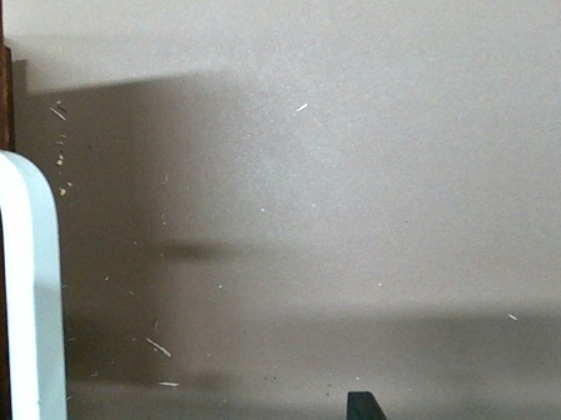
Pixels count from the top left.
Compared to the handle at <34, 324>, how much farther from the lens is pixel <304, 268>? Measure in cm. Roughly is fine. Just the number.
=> 15
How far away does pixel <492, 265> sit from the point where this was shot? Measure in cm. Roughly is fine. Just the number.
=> 24
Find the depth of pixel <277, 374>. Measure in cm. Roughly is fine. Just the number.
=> 25
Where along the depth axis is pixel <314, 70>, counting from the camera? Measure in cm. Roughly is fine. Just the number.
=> 25
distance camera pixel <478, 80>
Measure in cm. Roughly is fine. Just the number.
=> 24
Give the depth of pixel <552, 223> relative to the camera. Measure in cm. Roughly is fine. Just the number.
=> 23
